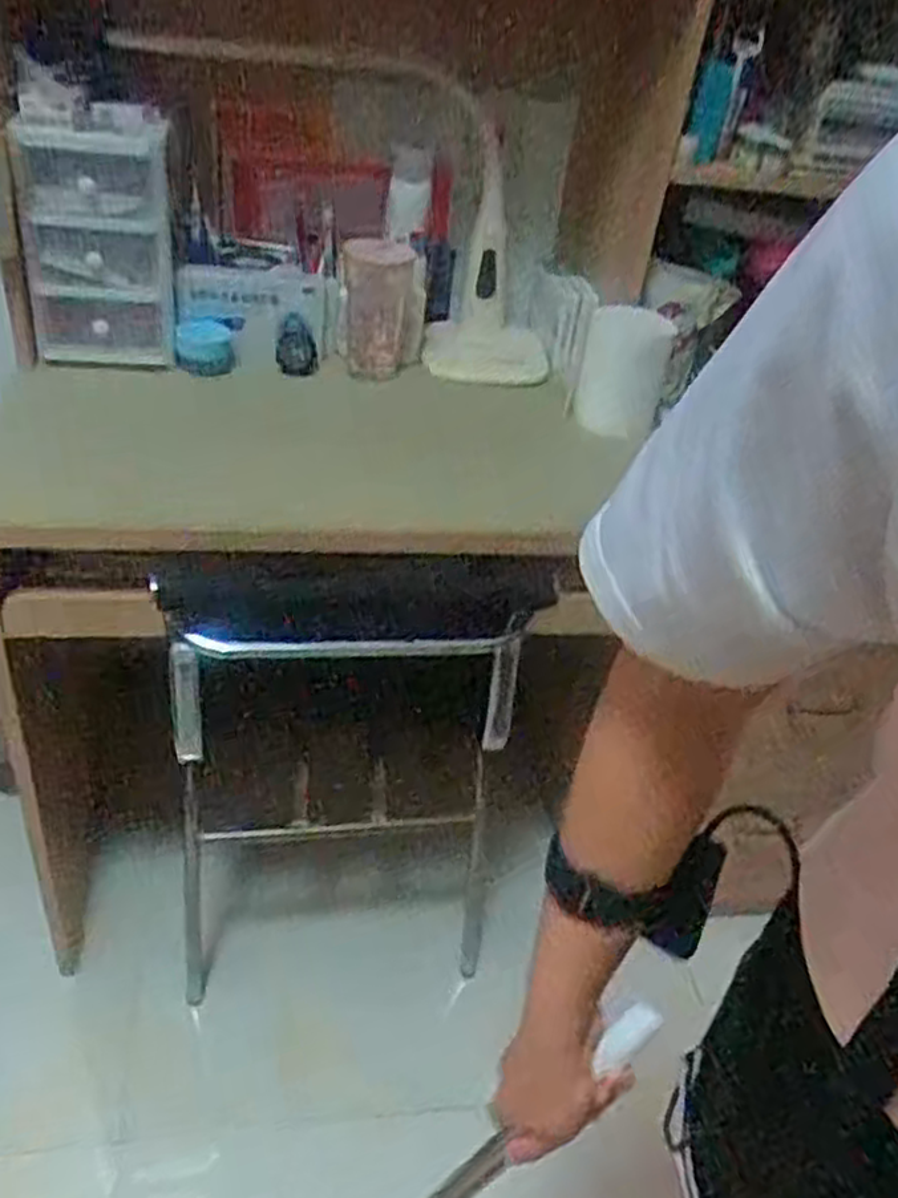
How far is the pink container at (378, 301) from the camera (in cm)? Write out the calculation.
Edge pixels: (379, 238), (384, 381)
True size ≈ 17.7 cm
Size in pixels = √((384 − 379)² + (381 − 238)²) = 143 px
Focal length ≈ 930 px
Distance from the camera = focal length × true size ÷ size in pixels = 930 × 17.7 ÷ 143 = 115.1 cm
